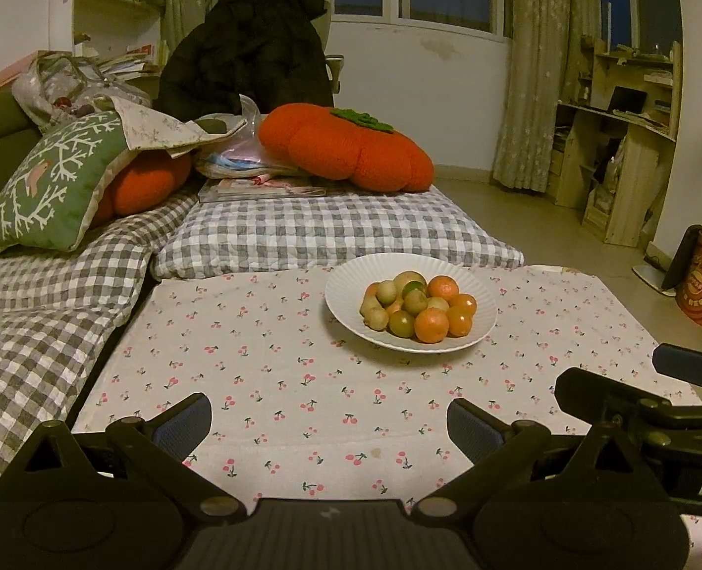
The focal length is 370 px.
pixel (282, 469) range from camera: 29cm
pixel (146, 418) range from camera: 32cm
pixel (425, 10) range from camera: 193cm
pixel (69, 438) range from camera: 6cm
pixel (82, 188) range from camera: 47cm
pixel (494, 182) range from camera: 248cm
